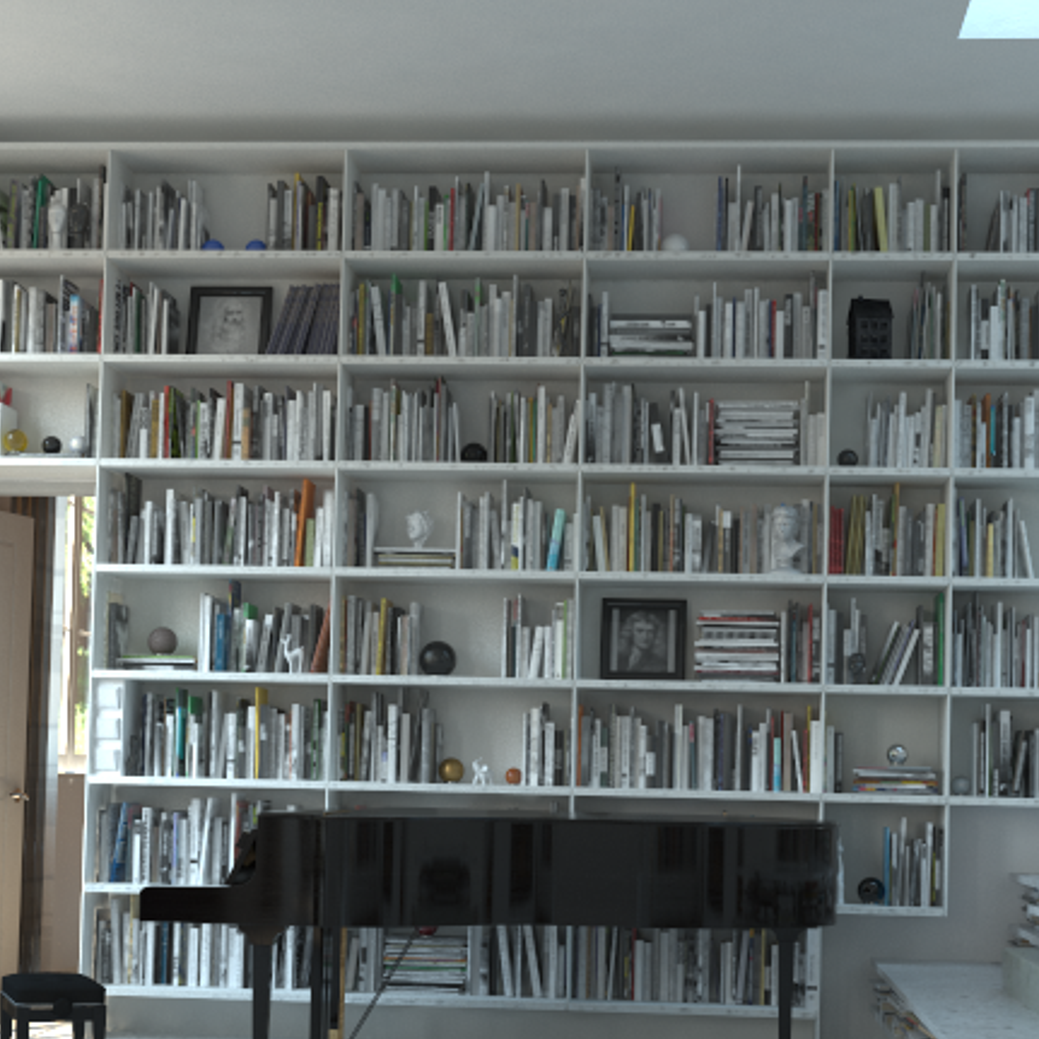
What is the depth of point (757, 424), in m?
7.46
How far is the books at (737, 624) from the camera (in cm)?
743.0
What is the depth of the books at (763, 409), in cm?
745.9
